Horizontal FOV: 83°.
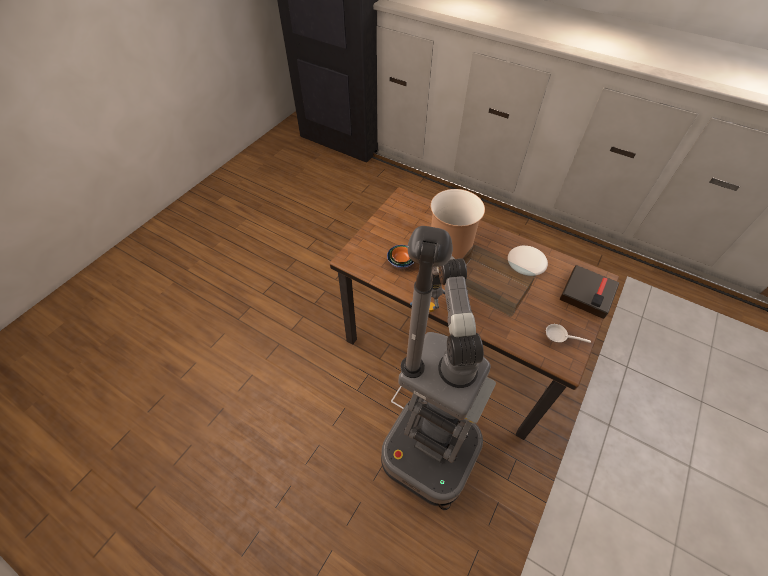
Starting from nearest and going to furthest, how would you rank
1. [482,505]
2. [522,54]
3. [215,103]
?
[482,505]
[522,54]
[215,103]

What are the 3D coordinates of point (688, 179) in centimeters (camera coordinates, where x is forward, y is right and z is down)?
(285.2, 199.5, -71.1)

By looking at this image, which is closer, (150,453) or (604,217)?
(150,453)

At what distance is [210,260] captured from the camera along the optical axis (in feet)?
11.010

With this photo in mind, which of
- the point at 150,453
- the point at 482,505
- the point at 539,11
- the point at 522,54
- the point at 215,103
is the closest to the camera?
the point at 482,505

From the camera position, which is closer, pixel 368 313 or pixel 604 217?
pixel 368 313

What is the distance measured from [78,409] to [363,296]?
1.902m

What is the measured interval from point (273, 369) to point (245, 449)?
0.511 metres

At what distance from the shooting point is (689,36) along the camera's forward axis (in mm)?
2925

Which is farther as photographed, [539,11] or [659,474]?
[539,11]

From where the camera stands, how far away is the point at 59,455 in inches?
97.36

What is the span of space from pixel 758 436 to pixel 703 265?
4.076 feet

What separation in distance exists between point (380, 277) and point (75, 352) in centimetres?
217.3

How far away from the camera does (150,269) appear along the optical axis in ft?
10.824

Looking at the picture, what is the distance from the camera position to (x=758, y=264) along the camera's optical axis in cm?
299.9

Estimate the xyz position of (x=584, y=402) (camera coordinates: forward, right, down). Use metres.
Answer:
(2.673, 1.231, 0.703)

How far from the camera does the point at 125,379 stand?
275.6 centimetres

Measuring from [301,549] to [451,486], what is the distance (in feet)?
2.707

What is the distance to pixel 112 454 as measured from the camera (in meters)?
2.478

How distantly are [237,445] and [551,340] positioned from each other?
182.0 cm

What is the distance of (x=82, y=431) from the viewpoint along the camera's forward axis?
8.385ft

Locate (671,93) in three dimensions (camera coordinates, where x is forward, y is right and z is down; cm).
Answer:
(258.3, 170.6, -115.4)

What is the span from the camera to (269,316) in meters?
3.047
